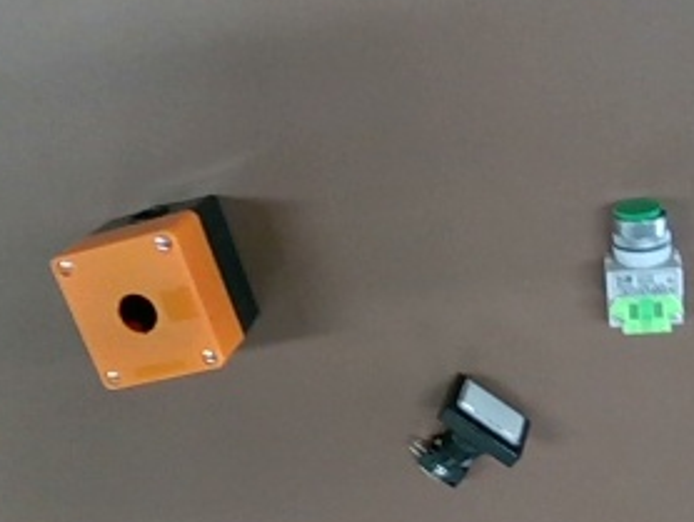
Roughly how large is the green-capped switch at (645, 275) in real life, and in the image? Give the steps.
Physical size ~ 6.8 cm
Opposite edges: (645, 198), (645, 333)
Apparent size = 333 - 198 = 135 px
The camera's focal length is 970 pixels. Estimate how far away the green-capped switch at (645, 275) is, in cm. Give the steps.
Distance from the camera = focal length * physical size / apparent size = 970 * 6.8 / 135 = 48.9 cm
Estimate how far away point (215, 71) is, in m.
0.504
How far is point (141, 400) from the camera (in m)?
0.593
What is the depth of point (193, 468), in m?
0.607
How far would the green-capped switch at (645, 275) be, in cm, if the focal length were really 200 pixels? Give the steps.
Distance from the camera = focal length * physical size / apparent size = 200 * 6.8 / 135 = 10.1 cm
